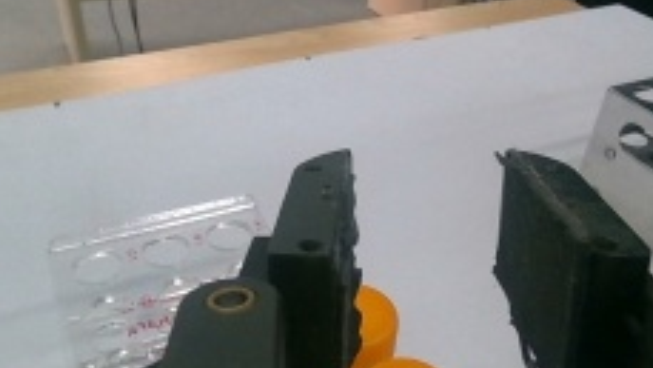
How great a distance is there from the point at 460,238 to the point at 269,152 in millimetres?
140

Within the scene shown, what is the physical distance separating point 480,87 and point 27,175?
1.109 feet

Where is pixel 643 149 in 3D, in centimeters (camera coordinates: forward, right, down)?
(34.8, 18.4, -2.0)

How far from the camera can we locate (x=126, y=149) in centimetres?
40.8

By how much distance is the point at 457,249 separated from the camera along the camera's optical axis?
0.343 meters

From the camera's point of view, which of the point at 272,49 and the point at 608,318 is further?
the point at 272,49

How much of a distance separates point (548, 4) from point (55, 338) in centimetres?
65.9

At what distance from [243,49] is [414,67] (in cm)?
16.5

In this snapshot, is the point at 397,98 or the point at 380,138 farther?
the point at 397,98

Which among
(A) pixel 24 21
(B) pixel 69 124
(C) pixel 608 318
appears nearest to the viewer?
(C) pixel 608 318

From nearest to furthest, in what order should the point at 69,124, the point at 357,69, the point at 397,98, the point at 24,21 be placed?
1. the point at 69,124
2. the point at 397,98
3. the point at 357,69
4. the point at 24,21

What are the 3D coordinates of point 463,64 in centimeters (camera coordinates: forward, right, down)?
(53.6, 12.0, -10.4)

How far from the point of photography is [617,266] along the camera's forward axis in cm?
7.3

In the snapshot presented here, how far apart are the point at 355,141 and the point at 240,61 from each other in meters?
0.186

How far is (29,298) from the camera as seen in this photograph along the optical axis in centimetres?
30.3

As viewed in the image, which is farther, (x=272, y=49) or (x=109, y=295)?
(x=272, y=49)

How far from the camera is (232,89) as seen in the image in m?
0.480

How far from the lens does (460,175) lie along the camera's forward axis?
1.317 ft

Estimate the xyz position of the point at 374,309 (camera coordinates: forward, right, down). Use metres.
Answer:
(0.142, 0.011, 0.029)

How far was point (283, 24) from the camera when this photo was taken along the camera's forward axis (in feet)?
7.431

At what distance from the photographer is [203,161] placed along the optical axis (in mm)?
402

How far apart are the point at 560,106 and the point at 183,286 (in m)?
0.368

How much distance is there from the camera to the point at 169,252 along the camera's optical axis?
232 millimetres
